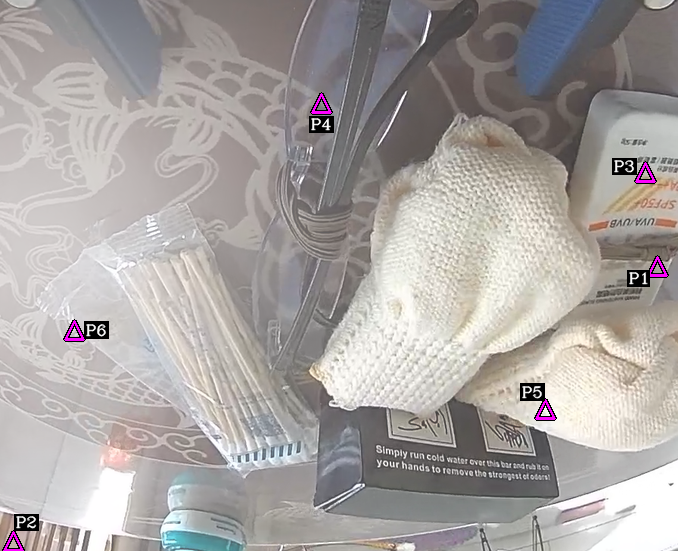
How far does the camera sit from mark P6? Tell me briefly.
Around 7 in.
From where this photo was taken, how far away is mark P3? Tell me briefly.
Maybe 4 in.
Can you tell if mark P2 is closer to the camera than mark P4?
no
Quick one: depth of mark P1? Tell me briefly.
Looks like 5 in.
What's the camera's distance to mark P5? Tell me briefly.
5 in, roughly.
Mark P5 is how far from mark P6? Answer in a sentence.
I'd say 8 in.
